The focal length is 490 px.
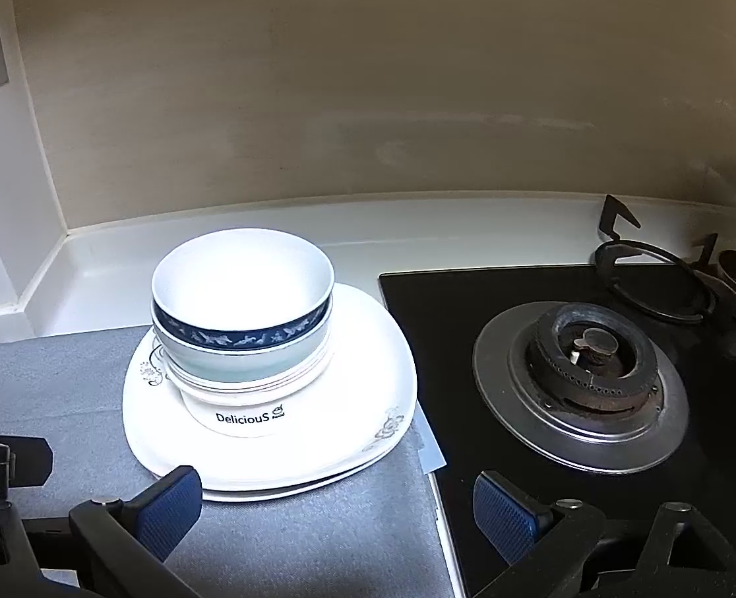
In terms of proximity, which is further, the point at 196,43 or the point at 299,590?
the point at 196,43

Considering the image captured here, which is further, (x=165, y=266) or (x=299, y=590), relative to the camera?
(x=165, y=266)

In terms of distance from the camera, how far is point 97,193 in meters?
0.517

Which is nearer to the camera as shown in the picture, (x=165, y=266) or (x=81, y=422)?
(x=165, y=266)

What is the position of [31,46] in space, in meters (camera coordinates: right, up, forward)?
(-0.356, 0.293, 0.394)

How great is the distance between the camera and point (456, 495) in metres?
0.318

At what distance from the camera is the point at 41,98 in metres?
0.432

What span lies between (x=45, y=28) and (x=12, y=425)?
414 millimetres

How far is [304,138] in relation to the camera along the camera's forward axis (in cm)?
53.3

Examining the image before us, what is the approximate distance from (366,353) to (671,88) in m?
0.569

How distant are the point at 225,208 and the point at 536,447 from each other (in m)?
0.421

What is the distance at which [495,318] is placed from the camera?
474 millimetres

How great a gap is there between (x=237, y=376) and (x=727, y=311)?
544mm

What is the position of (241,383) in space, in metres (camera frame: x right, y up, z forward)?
(-0.080, -0.052, 0.299)

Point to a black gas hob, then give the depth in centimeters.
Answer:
(581,360), 39.3 centimeters

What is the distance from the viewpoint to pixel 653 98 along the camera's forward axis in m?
0.554

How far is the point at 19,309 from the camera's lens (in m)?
0.413

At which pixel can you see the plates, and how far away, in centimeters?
[376,393], 35.7 centimeters

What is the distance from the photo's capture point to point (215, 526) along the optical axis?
295mm
